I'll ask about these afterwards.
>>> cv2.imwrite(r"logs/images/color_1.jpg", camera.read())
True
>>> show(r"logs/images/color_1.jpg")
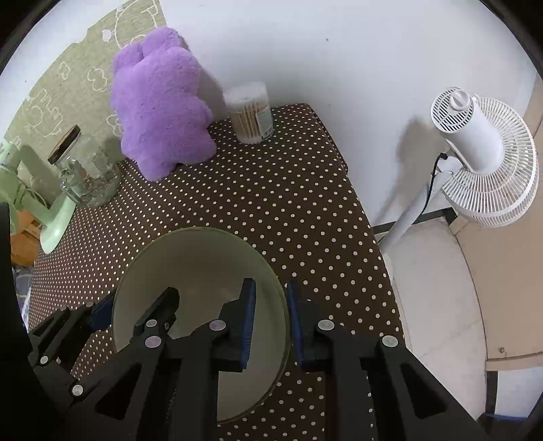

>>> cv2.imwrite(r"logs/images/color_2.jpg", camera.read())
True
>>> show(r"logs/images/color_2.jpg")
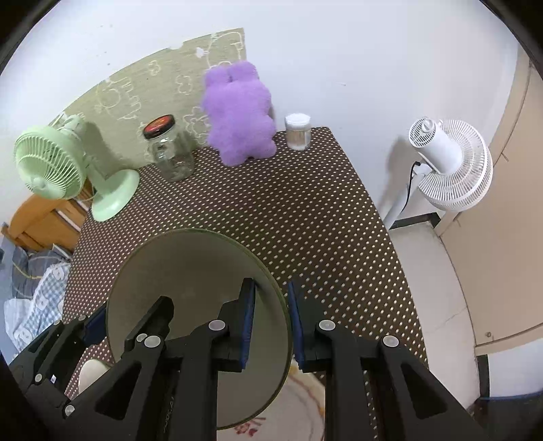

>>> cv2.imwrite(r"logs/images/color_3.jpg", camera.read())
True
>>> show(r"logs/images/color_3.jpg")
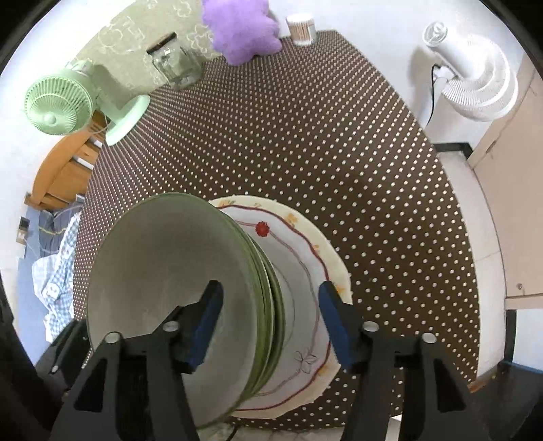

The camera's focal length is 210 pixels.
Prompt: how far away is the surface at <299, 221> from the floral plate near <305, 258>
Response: 3.0 cm.

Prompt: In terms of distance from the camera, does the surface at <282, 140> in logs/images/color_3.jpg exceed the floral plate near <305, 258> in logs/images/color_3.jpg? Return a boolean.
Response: True

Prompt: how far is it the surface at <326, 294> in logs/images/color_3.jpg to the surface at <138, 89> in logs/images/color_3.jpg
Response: 68.1 cm.

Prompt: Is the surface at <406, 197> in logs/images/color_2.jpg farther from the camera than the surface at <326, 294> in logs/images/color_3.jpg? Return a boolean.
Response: True

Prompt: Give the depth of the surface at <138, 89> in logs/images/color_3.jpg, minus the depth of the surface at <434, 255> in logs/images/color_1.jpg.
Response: -39.8 cm.

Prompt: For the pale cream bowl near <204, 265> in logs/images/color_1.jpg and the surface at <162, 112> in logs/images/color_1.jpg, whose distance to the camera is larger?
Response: The surface at <162, 112> in logs/images/color_1.jpg.

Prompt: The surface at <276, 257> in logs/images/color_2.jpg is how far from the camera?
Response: 30.8 cm.

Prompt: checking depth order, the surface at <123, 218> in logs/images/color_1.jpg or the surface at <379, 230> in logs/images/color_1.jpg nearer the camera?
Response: The surface at <123, 218> in logs/images/color_1.jpg.

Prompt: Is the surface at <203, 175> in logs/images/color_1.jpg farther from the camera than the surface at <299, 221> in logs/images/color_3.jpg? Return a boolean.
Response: True

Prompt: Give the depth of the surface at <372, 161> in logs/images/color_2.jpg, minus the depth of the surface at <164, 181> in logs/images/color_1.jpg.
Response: 36.3 cm.

